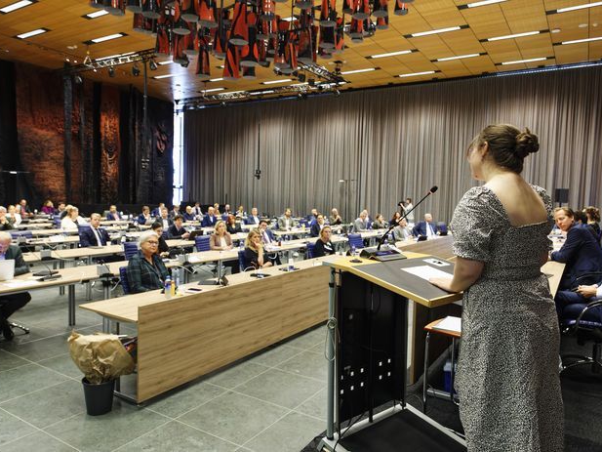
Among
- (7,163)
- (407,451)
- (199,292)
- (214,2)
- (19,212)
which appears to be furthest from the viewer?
(7,163)

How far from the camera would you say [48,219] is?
13.5 m

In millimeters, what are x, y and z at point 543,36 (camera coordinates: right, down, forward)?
(5873, -4576, 10732)

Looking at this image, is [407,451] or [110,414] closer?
[407,451]

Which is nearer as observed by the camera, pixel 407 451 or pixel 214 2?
pixel 407 451

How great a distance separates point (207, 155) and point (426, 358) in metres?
20.5

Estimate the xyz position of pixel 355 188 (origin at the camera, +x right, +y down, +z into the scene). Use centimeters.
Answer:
(221, -150, 1804)

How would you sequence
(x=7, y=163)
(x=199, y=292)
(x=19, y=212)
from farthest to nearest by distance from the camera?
(x=7, y=163), (x=19, y=212), (x=199, y=292)

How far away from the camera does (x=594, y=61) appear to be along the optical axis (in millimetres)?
13069

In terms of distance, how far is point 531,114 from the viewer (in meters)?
14.4

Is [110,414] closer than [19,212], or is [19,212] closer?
[110,414]

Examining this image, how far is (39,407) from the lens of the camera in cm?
338

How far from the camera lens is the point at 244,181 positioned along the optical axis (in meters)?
21.1

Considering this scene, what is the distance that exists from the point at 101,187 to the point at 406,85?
12.7 metres

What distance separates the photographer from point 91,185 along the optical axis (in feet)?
58.3

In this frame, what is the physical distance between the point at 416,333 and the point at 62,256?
4.98 metres

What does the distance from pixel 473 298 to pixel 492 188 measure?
393 mm

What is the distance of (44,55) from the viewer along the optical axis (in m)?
14.4

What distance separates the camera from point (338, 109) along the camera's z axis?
18.4m

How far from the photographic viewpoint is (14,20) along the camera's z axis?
1124cm

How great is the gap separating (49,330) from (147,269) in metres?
1.63

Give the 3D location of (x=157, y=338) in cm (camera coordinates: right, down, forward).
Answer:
(-109, 85, 342)

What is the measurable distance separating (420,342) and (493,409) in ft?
7.62
